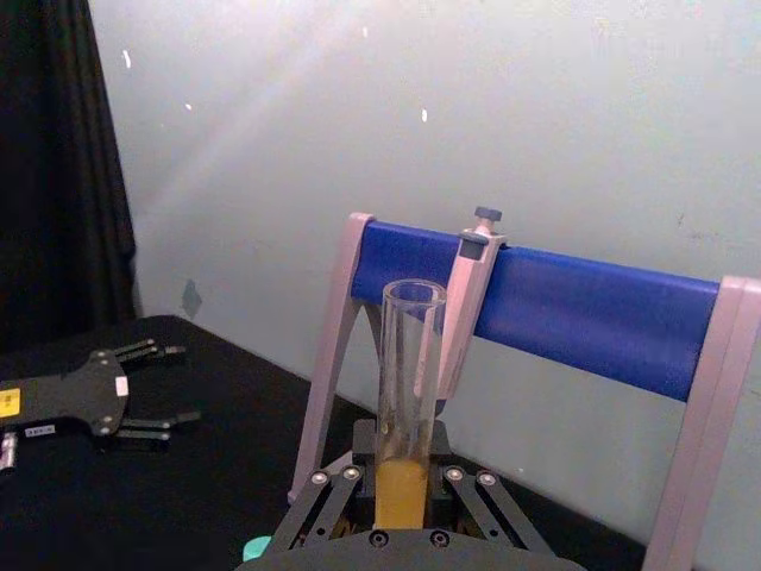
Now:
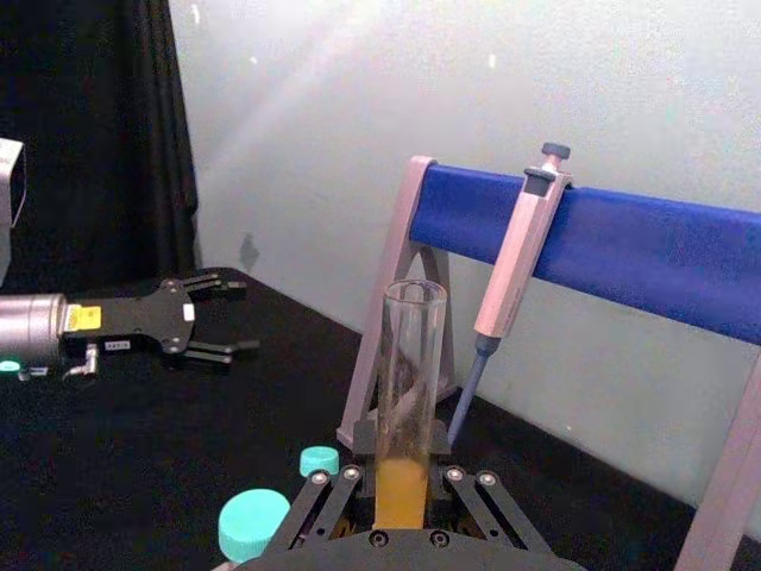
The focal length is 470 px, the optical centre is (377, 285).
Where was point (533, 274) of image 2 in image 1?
[474, 332]
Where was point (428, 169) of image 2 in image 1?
[367, 226]
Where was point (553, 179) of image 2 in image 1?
[487, 242]
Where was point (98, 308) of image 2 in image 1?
[16, 391]
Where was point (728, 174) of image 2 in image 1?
[647, 227]
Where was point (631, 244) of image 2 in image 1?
[564, 304]
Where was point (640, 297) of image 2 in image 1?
[575, 356]
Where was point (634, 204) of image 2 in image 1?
[564, 265]
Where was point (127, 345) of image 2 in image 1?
[52, 429]
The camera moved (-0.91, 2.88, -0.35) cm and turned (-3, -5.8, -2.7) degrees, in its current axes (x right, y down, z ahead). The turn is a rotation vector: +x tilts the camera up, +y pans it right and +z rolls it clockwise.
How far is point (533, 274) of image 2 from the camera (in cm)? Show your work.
In image 1: (474, 332)
Lens distortion: small
Without the rotation = (474, 332) rotated by (3, 5.8, 2.7) degrees = (522, 314)
Disparity in y = 314 - 274 = 40 px
Pixels from centre = 314 - 285 = 29 px
Depth = (focal length × move down - pixels from centre × move ahead) / disparity = (470 × 2.88 - 29 × (-0.35)) / 40 = (1353.6 - (-10.15)) / 40 = 1363.75 / 40 = 34.1 cm
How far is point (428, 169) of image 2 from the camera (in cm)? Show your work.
In image 1: (367, 226)
Lens distortion: small
Without the rotation = (367, 226) rotated by (3, 5.8, 2.7) degrees = (418, 201)
Disparity in y = 201 - 169 = 32 px
Pixels from centre = 201 - 285 = -84 px
Depth = (focal length × move down - pixels from centre × move ahead) / disparity = (470 × 2.88 - (-84) × (-0.35)) / 32 = (1353.6 - 29.4) / 32 = 1324.2 / 32 = 41.4 cm
